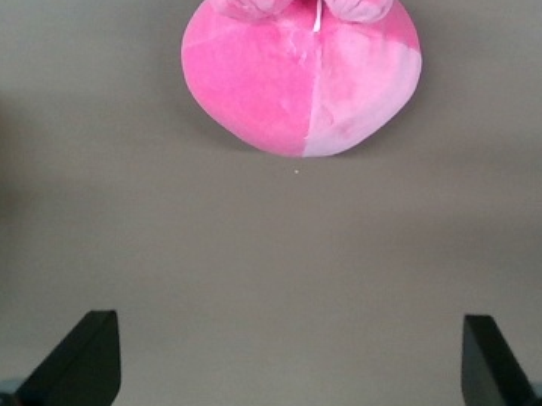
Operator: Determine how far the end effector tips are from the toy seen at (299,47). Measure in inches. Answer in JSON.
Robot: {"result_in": 10}
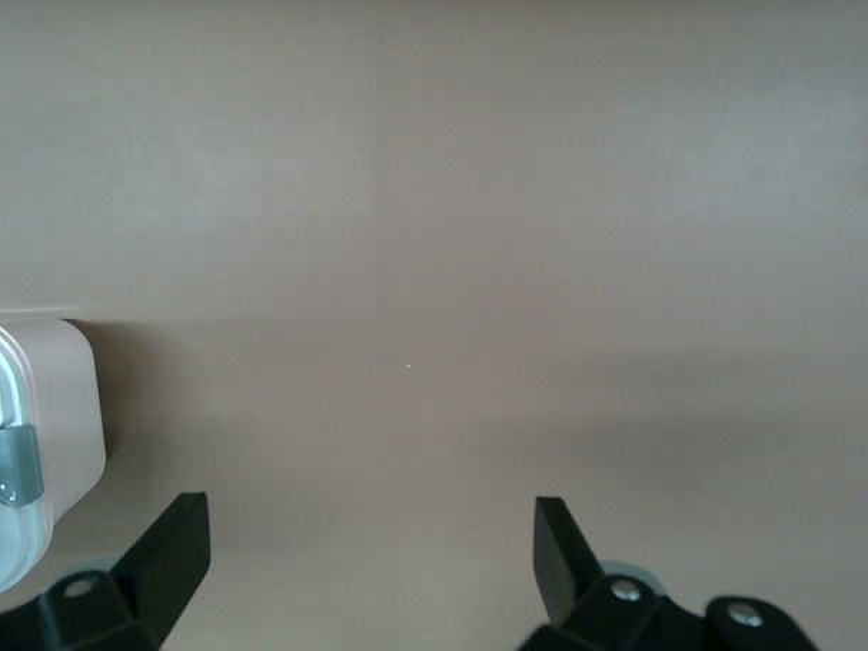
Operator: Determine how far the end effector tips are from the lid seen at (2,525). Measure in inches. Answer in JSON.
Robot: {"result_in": 18}
